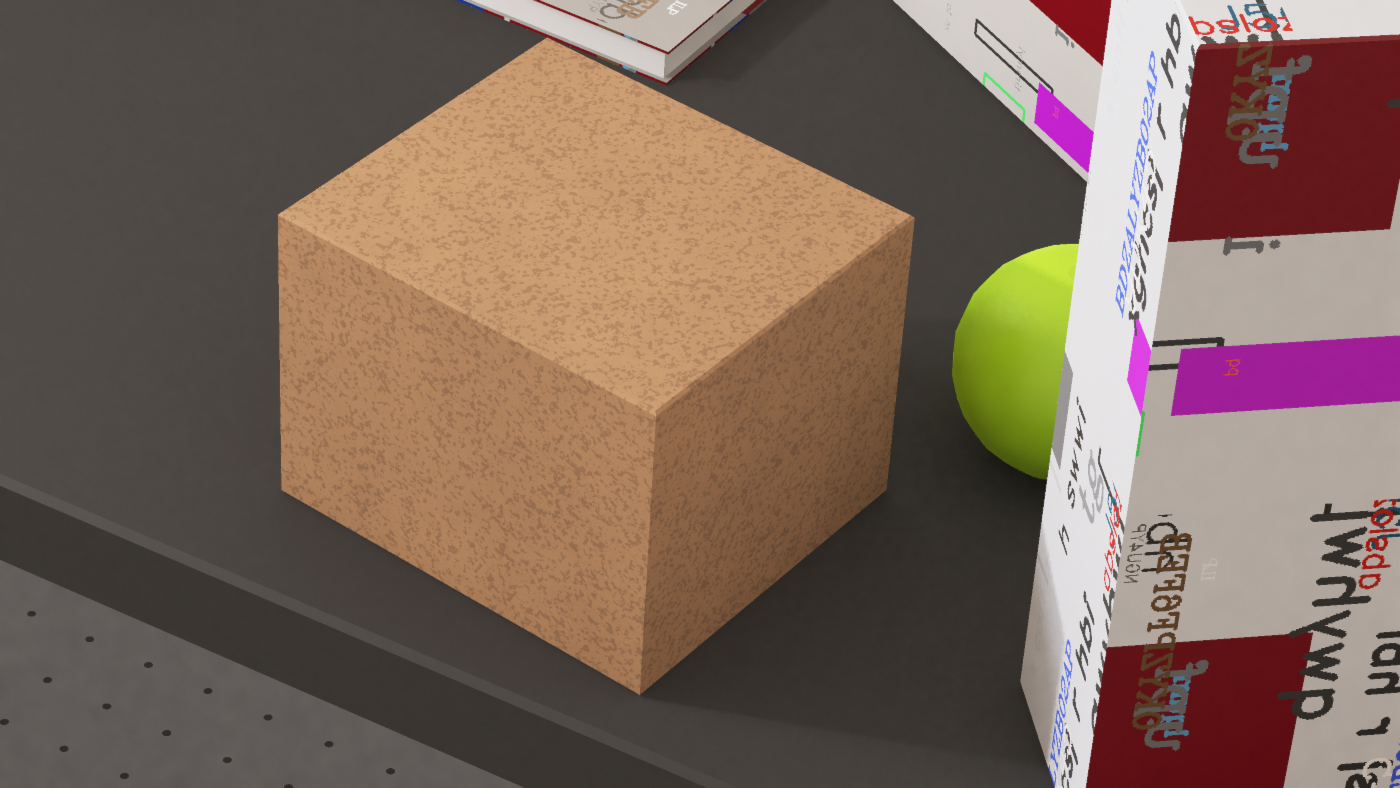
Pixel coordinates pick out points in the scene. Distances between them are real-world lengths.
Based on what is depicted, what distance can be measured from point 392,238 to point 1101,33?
0.251 metres

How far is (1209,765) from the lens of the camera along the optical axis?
99.1 cm

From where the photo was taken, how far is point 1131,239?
918 millimetres

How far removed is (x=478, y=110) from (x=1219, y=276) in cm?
24.5

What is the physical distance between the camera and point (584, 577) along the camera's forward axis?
3.372ft

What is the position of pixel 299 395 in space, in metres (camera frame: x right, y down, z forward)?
(-0.100, 0.000, 1.065)

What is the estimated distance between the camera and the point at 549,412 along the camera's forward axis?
1006 mm

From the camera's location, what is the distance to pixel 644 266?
1025 mm

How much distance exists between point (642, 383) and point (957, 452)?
0.152 metres

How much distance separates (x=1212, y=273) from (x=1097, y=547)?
92 mm

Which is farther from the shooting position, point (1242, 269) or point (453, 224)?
point (453, 224)

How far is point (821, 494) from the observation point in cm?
107.2

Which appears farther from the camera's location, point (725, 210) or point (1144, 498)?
point (725, 210)

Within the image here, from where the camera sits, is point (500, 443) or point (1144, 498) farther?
point (500, 443)

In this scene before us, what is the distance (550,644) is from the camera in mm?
1050

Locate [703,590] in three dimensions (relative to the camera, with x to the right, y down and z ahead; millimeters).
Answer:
(1, 48, 1041)

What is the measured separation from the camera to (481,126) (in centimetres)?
106.7
